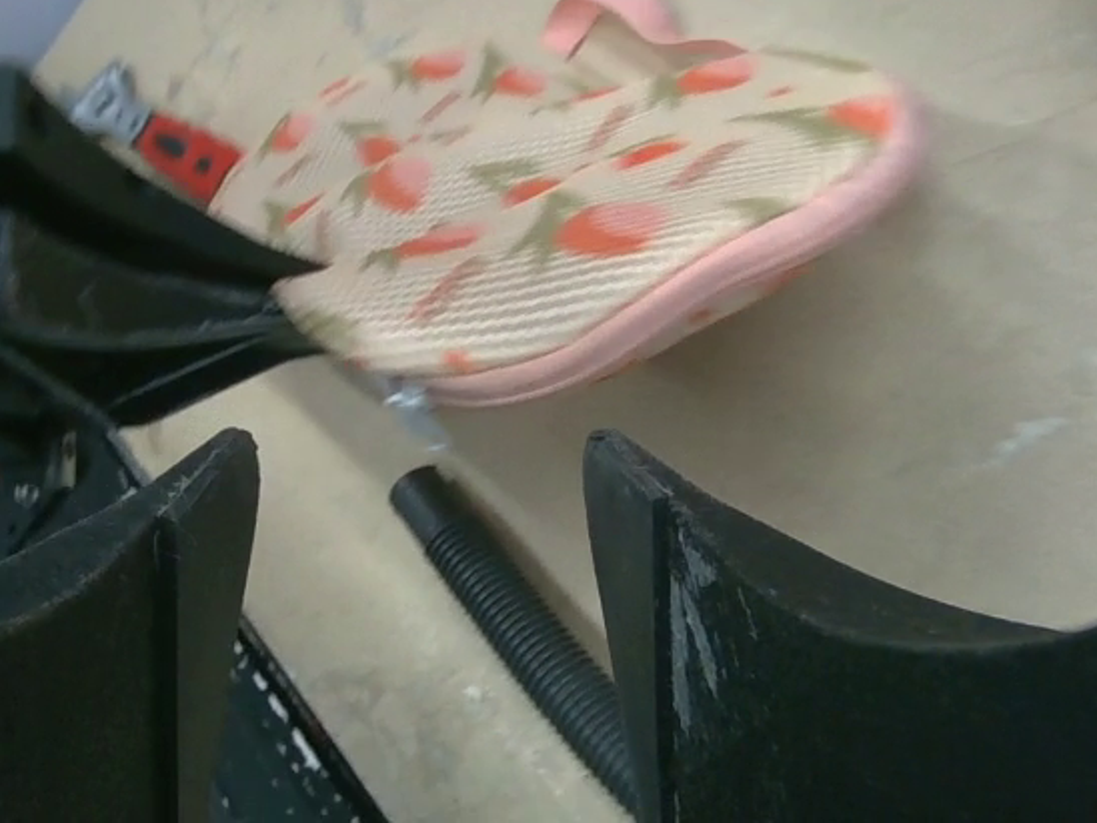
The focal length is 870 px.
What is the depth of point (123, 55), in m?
0.599
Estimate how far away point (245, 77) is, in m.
0.513
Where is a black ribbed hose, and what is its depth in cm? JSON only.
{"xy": [569, 687], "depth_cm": 27.5}
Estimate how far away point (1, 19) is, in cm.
66.6
